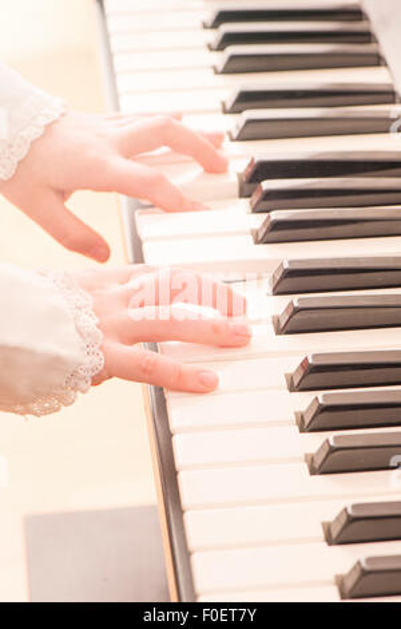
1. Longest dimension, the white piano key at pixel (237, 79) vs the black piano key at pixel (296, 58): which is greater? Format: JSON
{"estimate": "white piano key"}
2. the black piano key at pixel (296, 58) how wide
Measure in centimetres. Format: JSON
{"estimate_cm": 1.3}
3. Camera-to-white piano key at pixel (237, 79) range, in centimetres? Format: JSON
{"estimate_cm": 76.8}
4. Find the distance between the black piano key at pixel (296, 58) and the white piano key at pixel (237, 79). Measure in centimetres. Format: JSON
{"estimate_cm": 3.4}
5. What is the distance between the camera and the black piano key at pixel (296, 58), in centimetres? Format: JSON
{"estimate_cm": 77.0}
